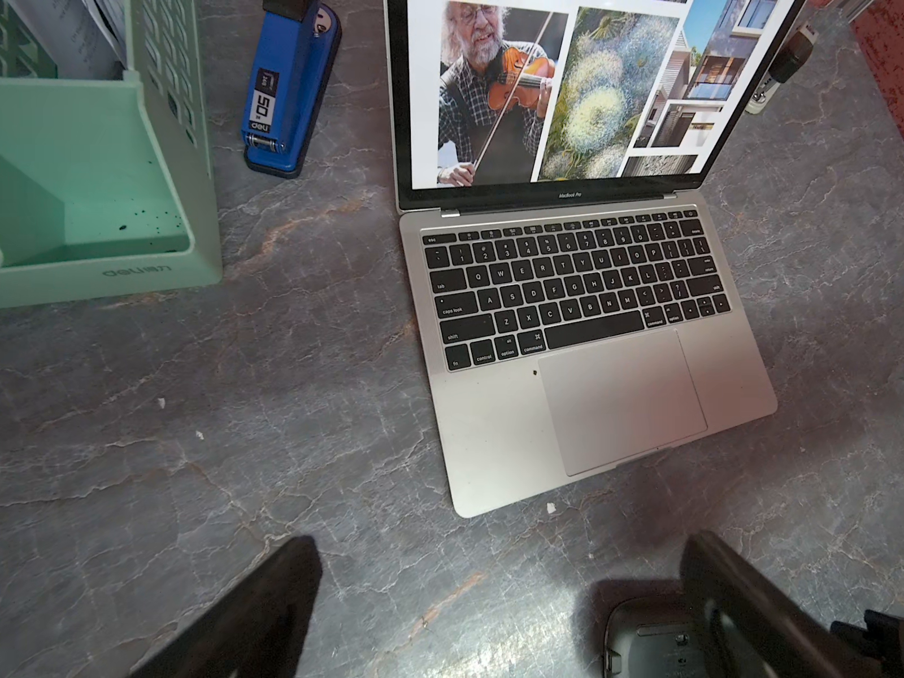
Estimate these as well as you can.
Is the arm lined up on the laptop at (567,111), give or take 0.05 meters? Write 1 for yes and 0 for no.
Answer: 0
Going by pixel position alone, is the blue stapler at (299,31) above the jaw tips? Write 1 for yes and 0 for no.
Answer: 1
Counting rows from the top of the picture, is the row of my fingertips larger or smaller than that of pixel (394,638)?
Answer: smaller
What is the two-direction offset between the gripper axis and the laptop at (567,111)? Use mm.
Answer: right by 49 millimeters, then up by 100 millimeters
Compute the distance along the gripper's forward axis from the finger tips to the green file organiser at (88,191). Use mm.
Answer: about 187 millimeters
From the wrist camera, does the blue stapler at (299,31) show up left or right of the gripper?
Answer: left
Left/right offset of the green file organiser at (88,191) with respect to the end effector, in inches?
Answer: left by 10.1 inches
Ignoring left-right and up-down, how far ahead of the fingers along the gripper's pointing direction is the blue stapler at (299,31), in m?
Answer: about 0.263 meters
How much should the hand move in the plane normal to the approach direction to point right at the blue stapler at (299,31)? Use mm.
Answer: left by 140 millimeters, then up by 146 millimeters
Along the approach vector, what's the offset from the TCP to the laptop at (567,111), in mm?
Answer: about 257 millimeters
